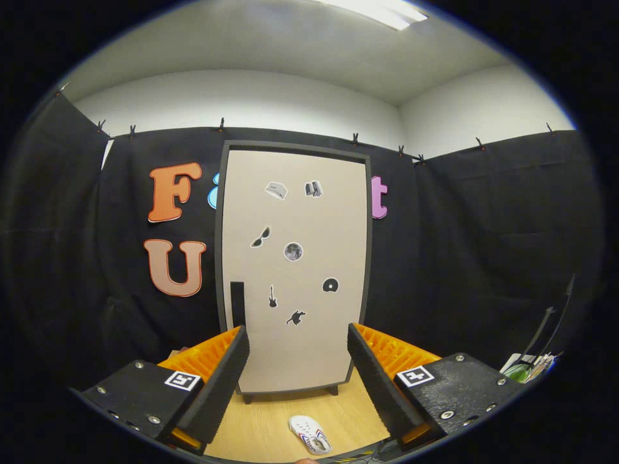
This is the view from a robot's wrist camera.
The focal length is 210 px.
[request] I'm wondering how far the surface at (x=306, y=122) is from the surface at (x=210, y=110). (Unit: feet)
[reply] The real-world distance between the surface at (x=210, y=110) and the surface at (x=306, y=122) is approximately 2.7ft.
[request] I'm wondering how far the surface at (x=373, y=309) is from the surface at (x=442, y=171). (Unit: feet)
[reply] The real-world distance between the surface at (x=442, y=171) and the surface at (x=373, y=309) is approximately 3.8ft.
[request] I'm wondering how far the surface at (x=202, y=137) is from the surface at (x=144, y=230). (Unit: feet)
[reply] The real-world distance between the surface at (x=144, y=230) and the surface at (x=202, y=137) is approximately 2.0ft.
